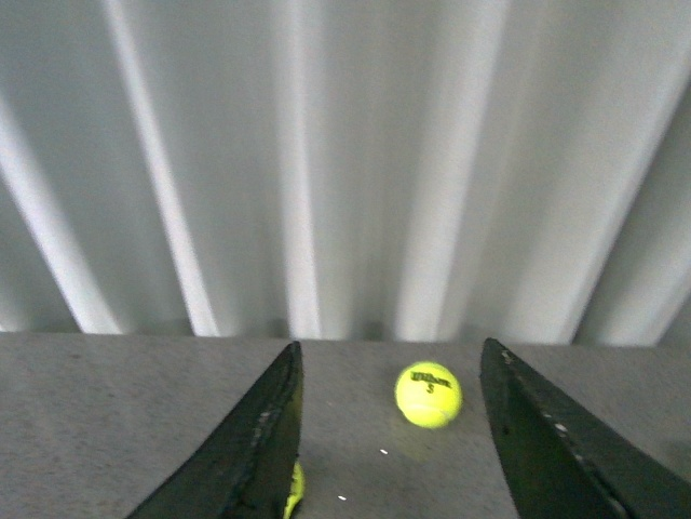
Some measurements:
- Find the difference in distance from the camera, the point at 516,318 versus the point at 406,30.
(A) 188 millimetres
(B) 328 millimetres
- (A) 188 millimetres
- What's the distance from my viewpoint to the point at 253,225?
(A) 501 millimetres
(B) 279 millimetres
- (A) 501 millimetres
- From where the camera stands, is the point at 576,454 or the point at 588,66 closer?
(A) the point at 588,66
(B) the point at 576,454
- (B) the point at 576,454
